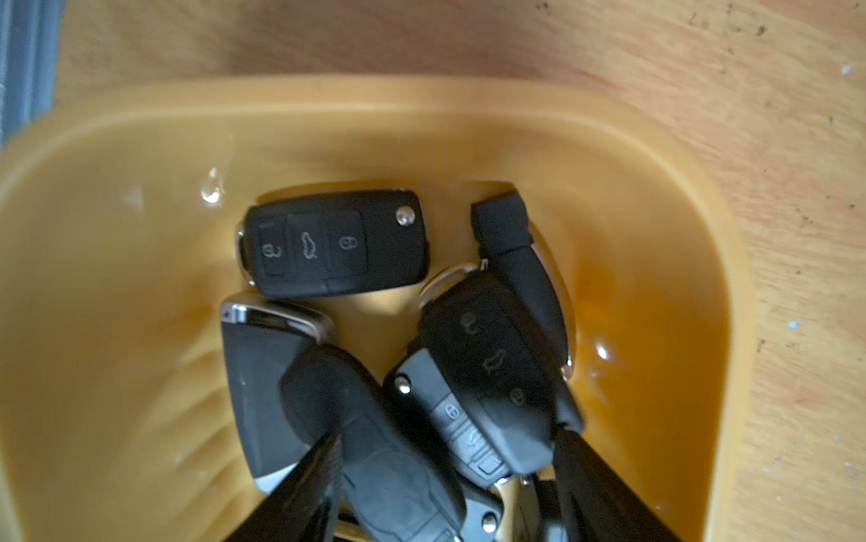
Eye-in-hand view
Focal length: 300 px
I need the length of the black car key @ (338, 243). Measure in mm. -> 66
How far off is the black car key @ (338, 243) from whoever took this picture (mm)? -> 105
